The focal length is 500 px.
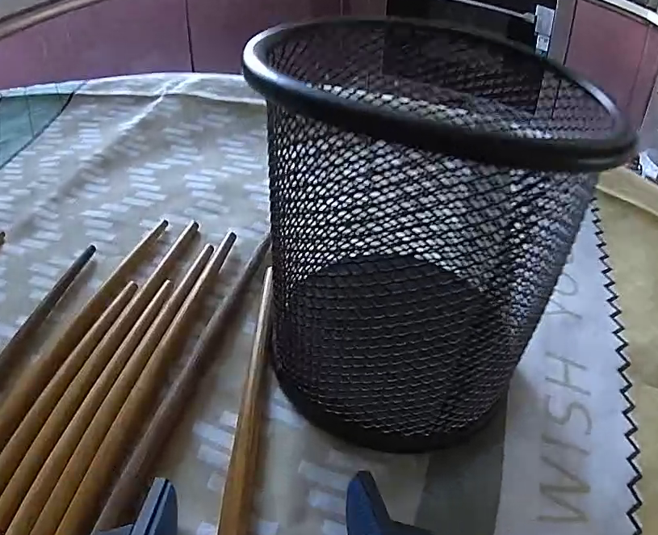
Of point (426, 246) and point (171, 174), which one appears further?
point (171, 174)

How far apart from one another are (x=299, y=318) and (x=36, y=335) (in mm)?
106

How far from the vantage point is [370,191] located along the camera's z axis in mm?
90

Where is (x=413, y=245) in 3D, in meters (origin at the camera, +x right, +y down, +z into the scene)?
(0.016, -0.005, 0.094)

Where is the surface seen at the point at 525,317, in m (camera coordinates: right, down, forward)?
(0.047, 0.010, 0.112)

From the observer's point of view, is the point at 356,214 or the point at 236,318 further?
the point at 236,318

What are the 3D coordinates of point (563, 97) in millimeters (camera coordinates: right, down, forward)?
(63, -48, 118)

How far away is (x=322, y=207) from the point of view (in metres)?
0.100

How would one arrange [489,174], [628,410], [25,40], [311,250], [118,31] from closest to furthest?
[489,174] → [311,250] → [628,410] → [25,40] → [118,31]

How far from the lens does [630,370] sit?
0.544 feet

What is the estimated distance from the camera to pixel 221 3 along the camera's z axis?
113.7cm

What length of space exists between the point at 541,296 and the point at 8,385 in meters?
0.167

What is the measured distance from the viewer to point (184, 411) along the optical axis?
0.140 metres

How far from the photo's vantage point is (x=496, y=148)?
0.240ft

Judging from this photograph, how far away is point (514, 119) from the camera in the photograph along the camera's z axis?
129 mm

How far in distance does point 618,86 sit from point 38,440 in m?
2.440

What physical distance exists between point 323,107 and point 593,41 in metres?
2.327

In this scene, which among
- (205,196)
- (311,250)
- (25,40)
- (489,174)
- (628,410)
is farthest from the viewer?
(25,40)

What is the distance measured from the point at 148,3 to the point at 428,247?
103.9cm

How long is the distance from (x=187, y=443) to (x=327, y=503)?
44mm

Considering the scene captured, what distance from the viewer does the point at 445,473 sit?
5.14 inches

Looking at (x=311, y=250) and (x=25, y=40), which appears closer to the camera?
(x=311, y=250)

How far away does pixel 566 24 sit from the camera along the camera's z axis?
181.4 centimetres
